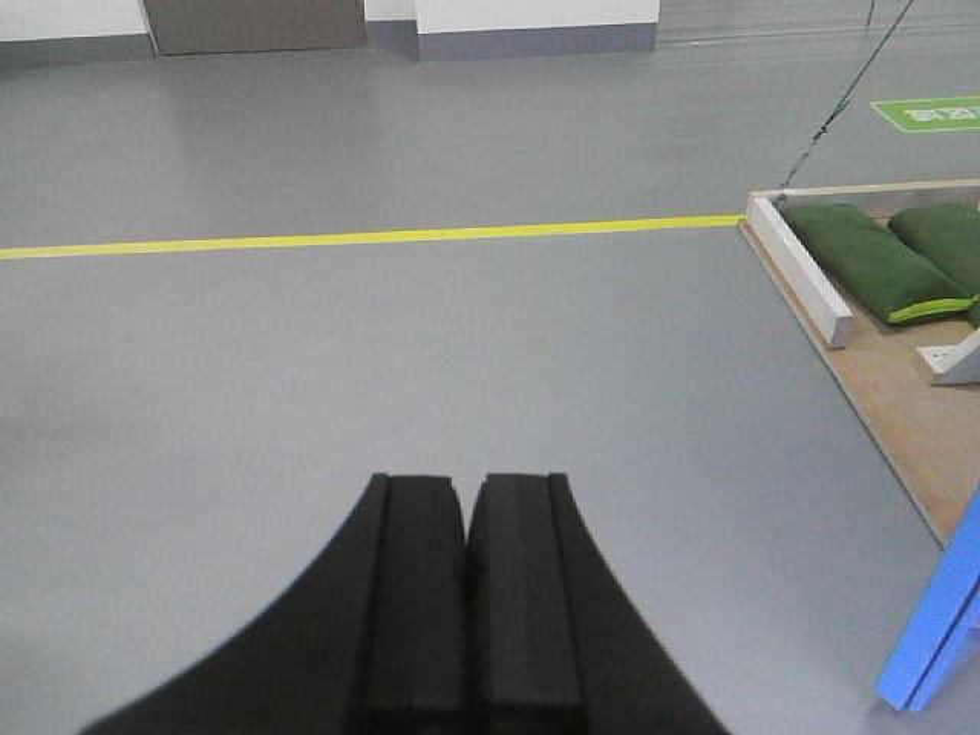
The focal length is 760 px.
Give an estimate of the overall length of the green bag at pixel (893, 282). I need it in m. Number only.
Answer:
0.41
